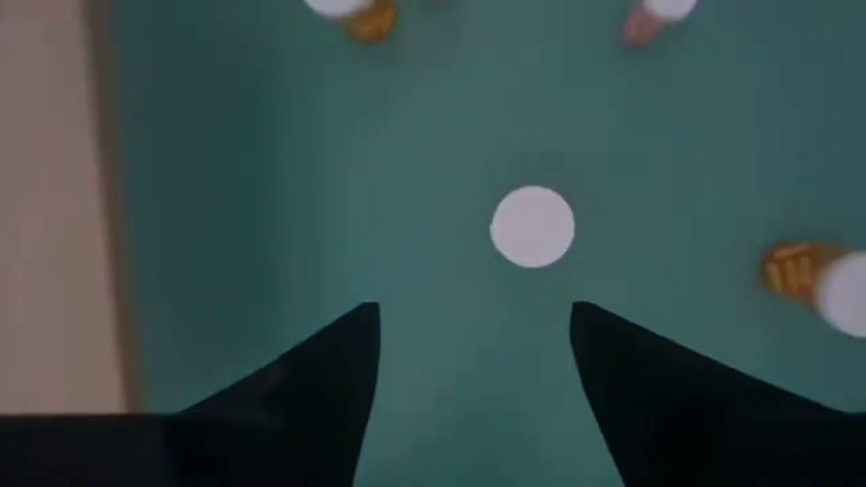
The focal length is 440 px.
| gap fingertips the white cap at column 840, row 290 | 22 centimeters. |
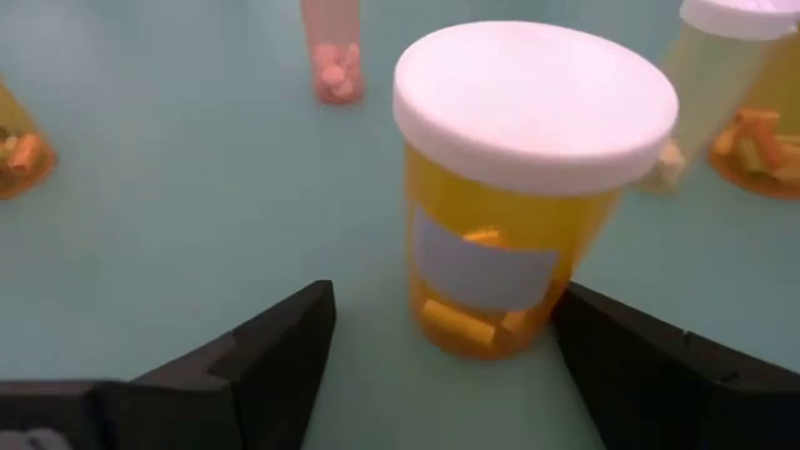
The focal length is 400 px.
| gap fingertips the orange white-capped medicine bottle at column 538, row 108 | 6 centimeters. |
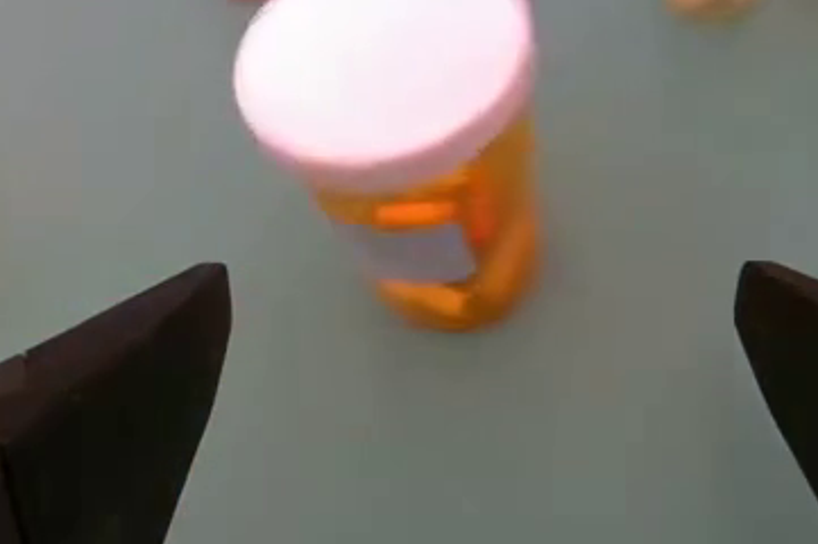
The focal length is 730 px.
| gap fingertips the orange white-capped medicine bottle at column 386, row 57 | 4 centimeters. |
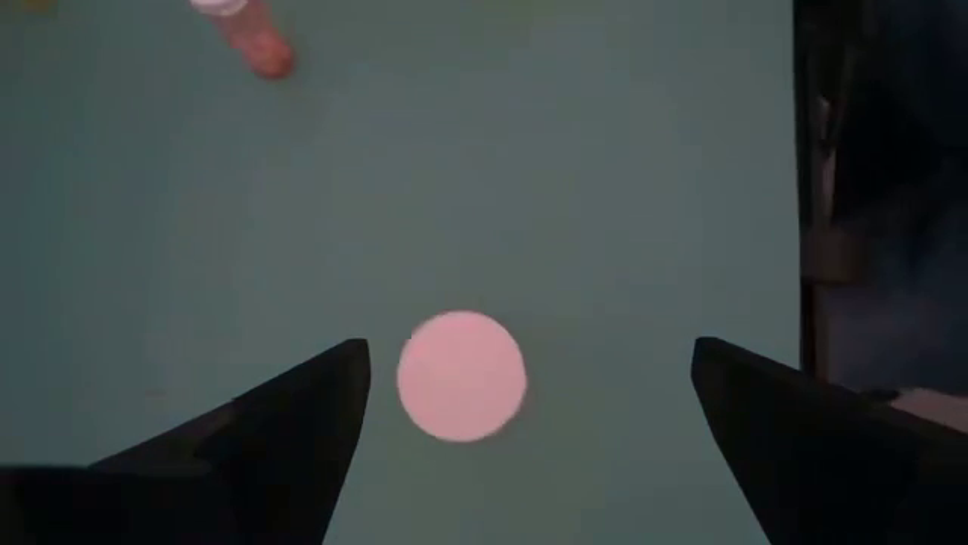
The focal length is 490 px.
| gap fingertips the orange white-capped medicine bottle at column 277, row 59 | 21 centimeters. |
